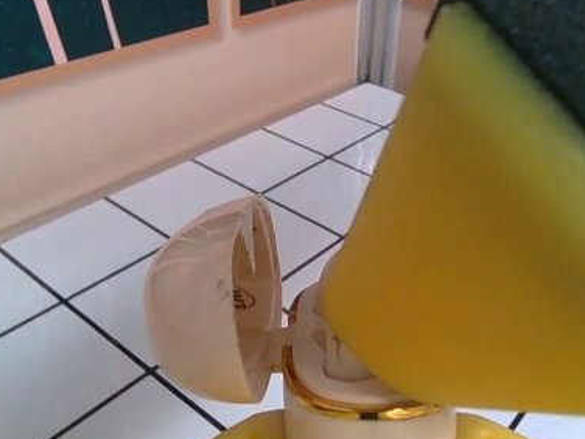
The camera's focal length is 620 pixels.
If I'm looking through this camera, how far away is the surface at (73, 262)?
Around 49.8 cm

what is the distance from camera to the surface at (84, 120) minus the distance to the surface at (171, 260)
Around 50.8 cm

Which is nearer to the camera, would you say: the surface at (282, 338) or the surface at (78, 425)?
The surface at (282, 338)

